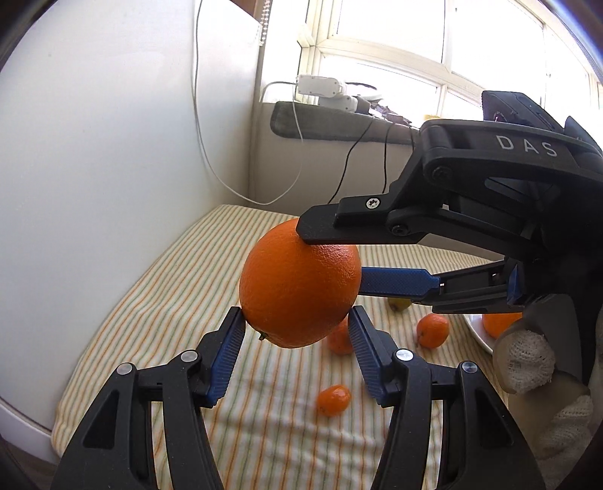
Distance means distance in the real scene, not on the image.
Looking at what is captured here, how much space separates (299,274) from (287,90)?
571mm

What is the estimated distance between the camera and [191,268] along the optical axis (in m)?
0.262

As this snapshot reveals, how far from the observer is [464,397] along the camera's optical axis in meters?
0.045

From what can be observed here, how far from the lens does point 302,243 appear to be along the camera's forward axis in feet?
0.319

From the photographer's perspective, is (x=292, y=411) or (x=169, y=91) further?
(x=169, y=91)

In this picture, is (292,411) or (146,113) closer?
(292,411)

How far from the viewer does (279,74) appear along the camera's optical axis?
1.609 ft

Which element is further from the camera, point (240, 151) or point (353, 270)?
point (240, 151)

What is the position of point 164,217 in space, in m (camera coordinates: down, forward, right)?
(-0.043, 0.267, -0.174)

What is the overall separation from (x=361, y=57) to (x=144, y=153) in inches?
46.29

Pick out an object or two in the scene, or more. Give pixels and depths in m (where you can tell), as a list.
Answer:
- white plate [476, 333]
- cloth [150, 302]: 0.210 m

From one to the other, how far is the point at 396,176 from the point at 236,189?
0.352 m

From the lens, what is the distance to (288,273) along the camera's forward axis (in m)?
0.094

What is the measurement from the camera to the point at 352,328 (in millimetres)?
103

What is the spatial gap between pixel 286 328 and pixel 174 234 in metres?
0.270

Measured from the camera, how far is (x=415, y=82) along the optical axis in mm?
871

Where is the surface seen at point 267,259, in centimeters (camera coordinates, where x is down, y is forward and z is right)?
(0.4, 10.0, -1.3)

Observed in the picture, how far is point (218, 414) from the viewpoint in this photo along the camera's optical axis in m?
0.131
